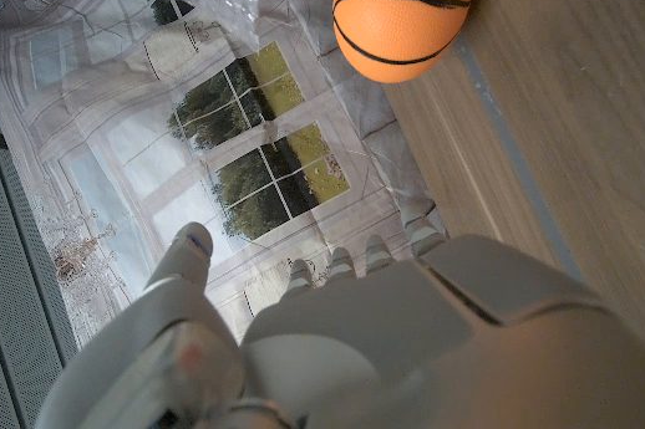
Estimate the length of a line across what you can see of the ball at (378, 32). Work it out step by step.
Actual size: about 10.2 cm
Edge pixels: (335, 32), (460, 32)
Size in pixels = 460 - 335 = 125 px
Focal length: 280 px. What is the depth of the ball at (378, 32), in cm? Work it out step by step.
Depth = focal length * actual size / size in pixels = 280 * 10.2 / 125 = 22.8 cm
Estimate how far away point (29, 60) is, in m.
0.676
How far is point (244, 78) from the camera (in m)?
0.576
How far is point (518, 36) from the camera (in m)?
0.213
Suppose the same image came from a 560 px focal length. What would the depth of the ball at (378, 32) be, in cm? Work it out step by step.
Depth = focal length * actual size / size in pixels = 560 * 10.2 / 125 = 45.7 cm
